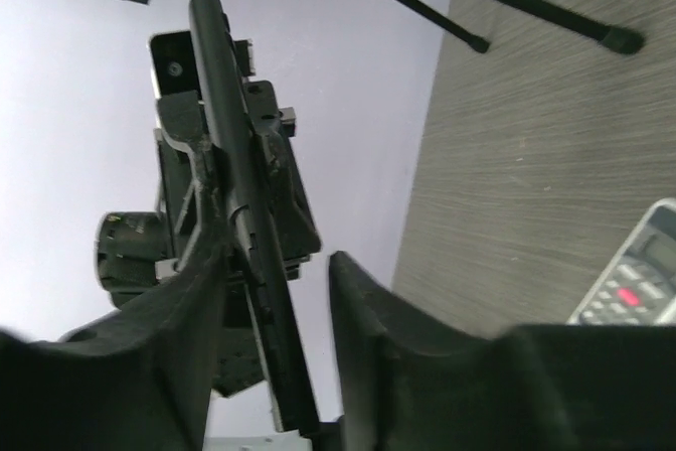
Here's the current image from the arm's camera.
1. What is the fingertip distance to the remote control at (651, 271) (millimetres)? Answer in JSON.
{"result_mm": 266}
